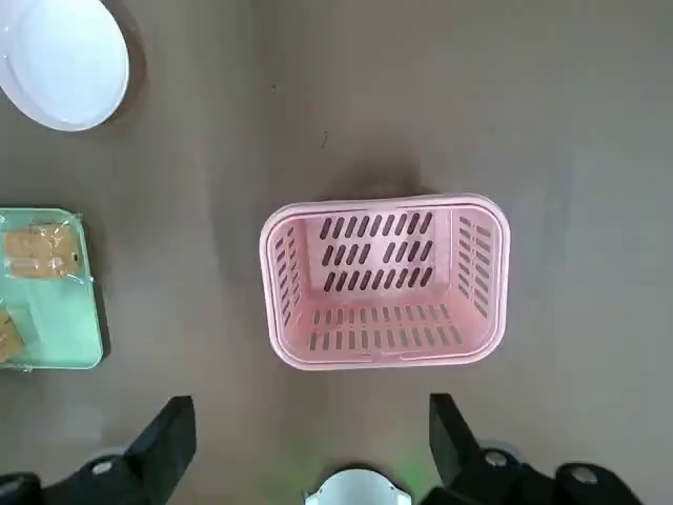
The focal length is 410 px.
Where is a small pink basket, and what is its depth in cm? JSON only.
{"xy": [376, 283], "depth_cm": 61.6}
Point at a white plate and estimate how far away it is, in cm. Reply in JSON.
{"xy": [64, 65], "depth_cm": 54.4}
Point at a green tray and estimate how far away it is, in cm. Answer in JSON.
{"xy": [55, 315], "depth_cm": 64.7}
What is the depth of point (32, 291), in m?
0.64
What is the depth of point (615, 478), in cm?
8.8
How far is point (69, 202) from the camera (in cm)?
59.9
